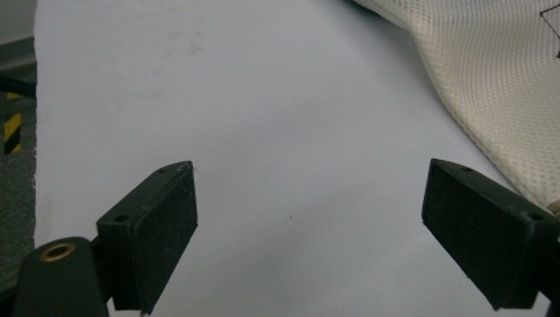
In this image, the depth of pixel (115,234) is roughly 63 mm.
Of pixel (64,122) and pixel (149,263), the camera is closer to pixel (149,263).
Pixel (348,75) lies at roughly 214 mm from the camera.
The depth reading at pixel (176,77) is 219 mm.
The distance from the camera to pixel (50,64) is 234 mm.
